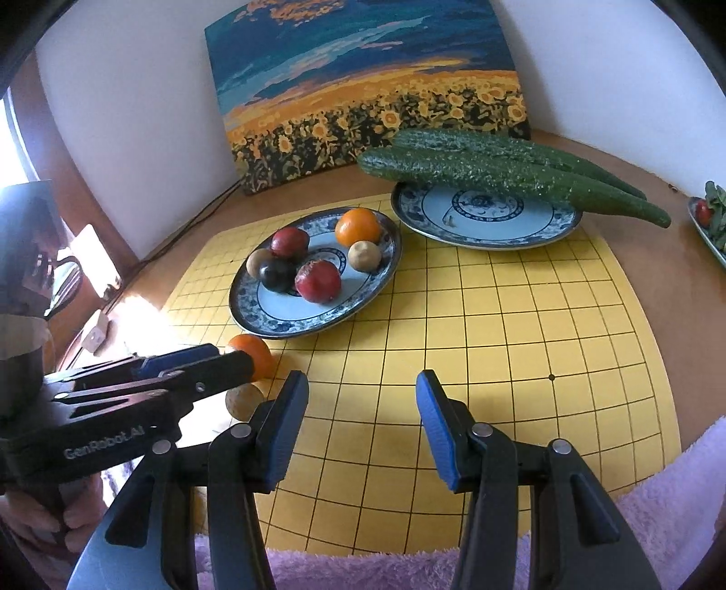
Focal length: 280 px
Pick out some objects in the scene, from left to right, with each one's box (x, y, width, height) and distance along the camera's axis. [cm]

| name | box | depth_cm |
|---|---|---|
| yellow grid board | [164, 195, 517, 360] | 13.6 |
| blue and white plate | [229, 207, 173, 132] | 21.0 |
| brown round fruit | [245, 249, 29, 31] | 22.3 |
| dark purple fruit | [259, 258, 38, 35] | 20.7 |
| red round fruit | [270, 227, 40, 33] | 22.3 |
| red round fruit | [295, 260, 47, 43] | 18.0 |
| orange fruit | [335, 208, 47, 40] | 20.6 |
| brown round fruit | [348, 241, 34, 32] | 19.2 |
| green cucumber | [358, 148, 313, 79] | 20.0 |
| blue and white plate | [391, 183, 191, 67] | 21.5 |
| green cucumber | [392, 128, 254, 72] | 21.0 |

